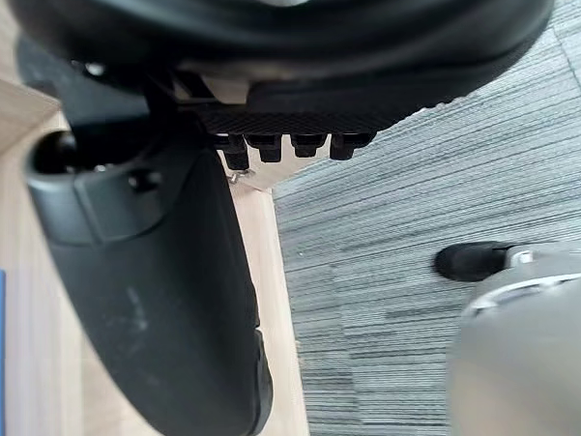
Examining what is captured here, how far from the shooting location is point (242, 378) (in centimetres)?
8.4

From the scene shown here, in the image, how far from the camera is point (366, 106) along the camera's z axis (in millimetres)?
60

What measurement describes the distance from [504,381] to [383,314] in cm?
44.8

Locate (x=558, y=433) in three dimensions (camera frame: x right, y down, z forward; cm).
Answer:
(10.7, 8.6, 10.9)

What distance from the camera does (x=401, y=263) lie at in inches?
22.28

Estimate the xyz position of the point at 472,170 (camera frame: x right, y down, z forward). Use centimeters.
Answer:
(33.4, -8.7, 53.1)

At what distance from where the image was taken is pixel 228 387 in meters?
0.080

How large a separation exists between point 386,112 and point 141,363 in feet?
0.263

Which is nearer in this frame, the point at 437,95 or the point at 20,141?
the point at 437,95

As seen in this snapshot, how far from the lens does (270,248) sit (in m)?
0.668

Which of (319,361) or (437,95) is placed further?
(319,361)

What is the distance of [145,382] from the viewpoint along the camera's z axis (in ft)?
0.236

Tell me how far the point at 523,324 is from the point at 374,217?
0.452 metres

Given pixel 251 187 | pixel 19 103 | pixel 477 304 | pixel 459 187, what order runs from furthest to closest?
pixel 251 187, pixel 459 187, pixel 19 103, pixel 477 304

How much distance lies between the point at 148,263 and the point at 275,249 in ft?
2.048

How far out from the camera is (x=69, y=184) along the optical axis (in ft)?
0.161

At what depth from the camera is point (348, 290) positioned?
23.86 inches

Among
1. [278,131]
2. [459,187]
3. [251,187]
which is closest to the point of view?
[278,131]

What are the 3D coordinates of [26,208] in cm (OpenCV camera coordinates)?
(-29.1, -1.1, 32.5)

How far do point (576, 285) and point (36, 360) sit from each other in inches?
17.18

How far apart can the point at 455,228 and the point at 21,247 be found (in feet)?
2.076

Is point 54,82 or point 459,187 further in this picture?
point 459,187

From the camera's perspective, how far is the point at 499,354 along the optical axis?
0.153 m
